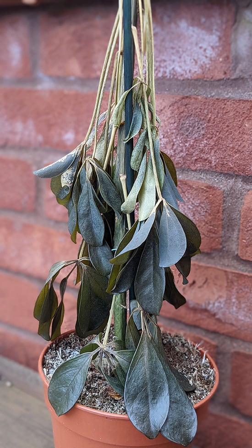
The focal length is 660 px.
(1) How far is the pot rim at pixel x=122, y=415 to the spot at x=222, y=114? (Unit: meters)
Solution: 0.302
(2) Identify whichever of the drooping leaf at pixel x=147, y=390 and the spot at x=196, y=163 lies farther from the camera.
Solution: spot at x=196, y=163
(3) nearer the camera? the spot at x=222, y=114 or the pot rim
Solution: pot rim
